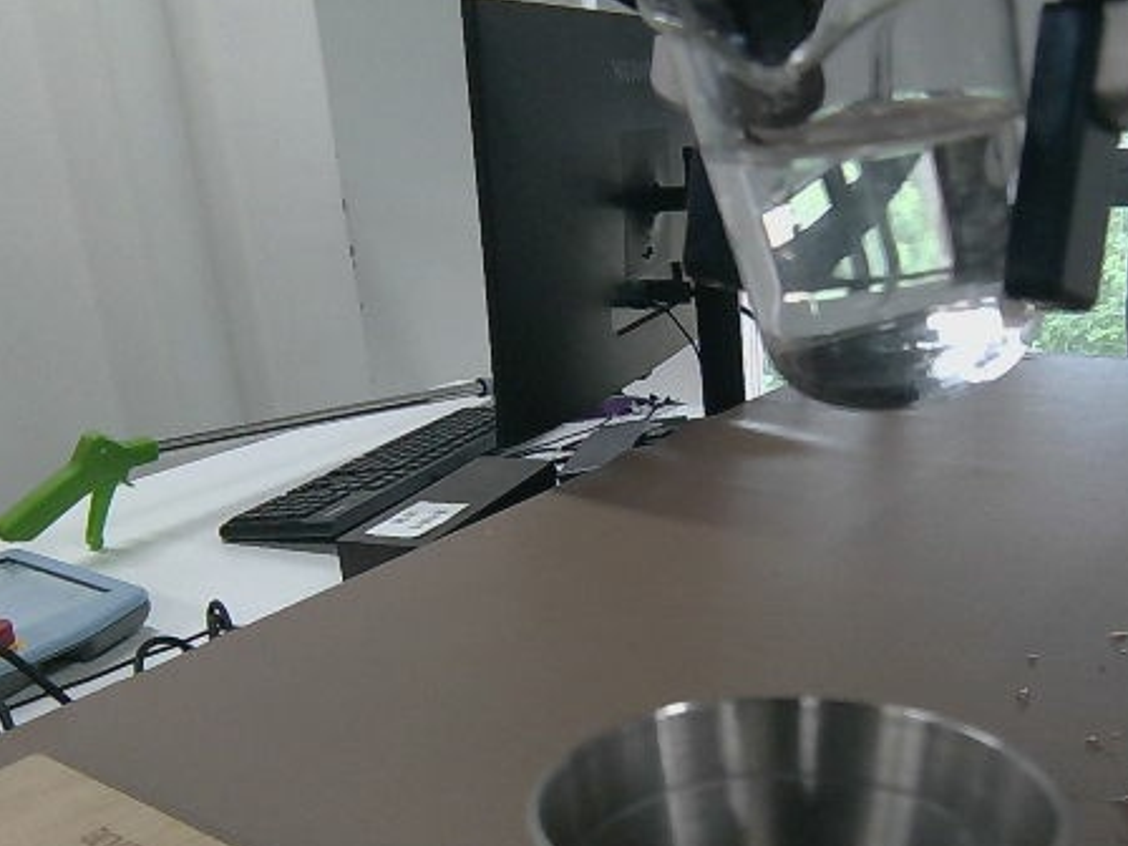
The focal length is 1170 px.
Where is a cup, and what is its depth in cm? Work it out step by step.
Position in the image: (859, 152)
Opposite edges: (711, 176), (1016, 166)
Size in the image = sqrt((1016 - 711)^2 + (176 - 166)^2) = 305 px
Real size ≈ 3.8 cm
Depth = focal length * real size / size in the image = 1170 * 3.8 / 305 = 14.6 cm
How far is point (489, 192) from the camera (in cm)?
83.0
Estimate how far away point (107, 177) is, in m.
2.445
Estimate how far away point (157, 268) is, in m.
2.402
